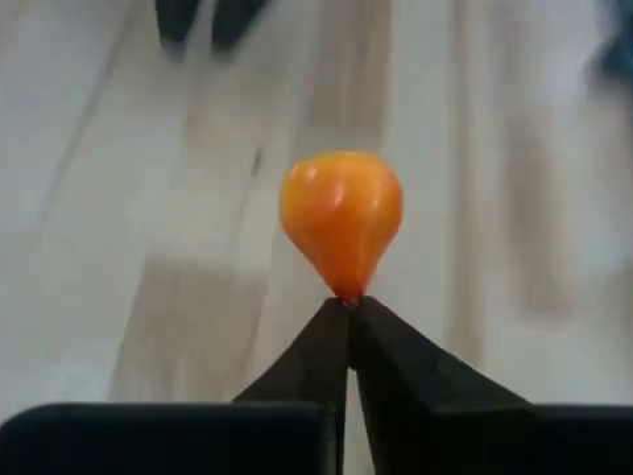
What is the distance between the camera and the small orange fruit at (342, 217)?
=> about 10.7 centimeters
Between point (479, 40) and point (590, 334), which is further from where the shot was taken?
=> point (479, 40)
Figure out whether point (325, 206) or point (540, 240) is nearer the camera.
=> point (325, 206)
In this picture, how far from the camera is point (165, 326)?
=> about 15.3 centimeters
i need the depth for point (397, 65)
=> about 22.2 centimeters
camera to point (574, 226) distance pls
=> about 19.8 centimeters
